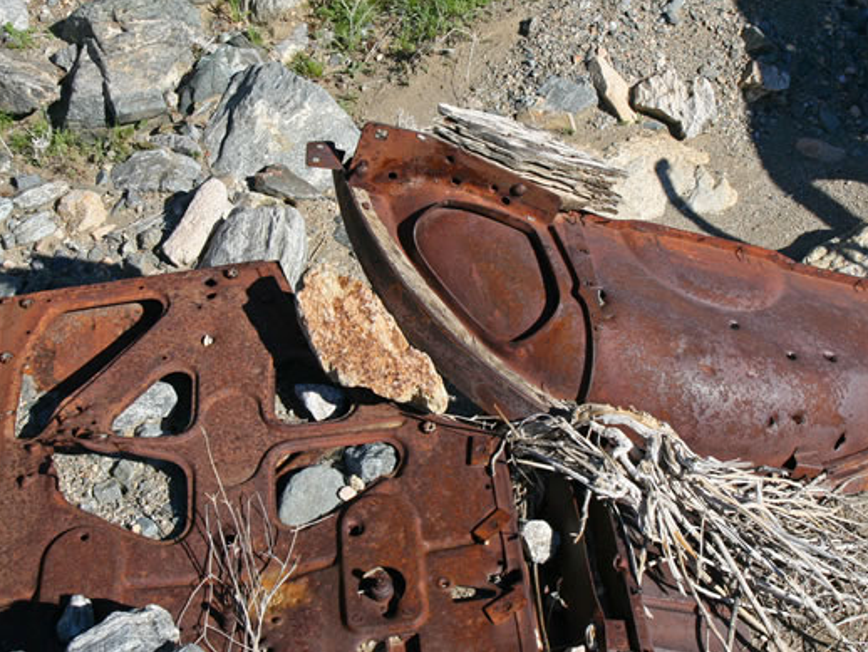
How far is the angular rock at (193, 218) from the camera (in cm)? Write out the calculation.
Endpoints: (225, 183), (170, 264)
Physical span ≈ 39.8 cm
Span in the image = √((225 - 170)² + (264 - 183)²) = 98 px
Focal length ≈ 1070 px
Depth = focal length × physical span / span in the image = 1070 × 39.8 / 98 = 434.6 cm
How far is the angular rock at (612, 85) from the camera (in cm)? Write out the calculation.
Endpoints: (590, 55), (636, 121)
Physical span ≈ 39.4 cm
Span in the image = √((636 - 590)² + (121 - 55)²) = 80 px
Depth = focal length × physical span / span in the image = 1070 × 39.4 / 80 = 527.0 cm
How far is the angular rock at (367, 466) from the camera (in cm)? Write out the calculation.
Endpoints: (343, 461), (398, 461)
Physical span ≈ 15.0 cm
Span in the image = 398 - 343 = 55 px
Depth = focal length × physical span / span in the image = 1070 × 15.0 / 55 = 291.8 cm
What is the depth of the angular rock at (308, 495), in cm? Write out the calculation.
Endpoints: (279, 499), (343, 499)
Physical span ≈ 16.7 cm
Span in the image = 343 - 279 = 64 px
Depth = focal length × physical span / span in the image = 1070 × 16.7 / 64 = 279.2 cm
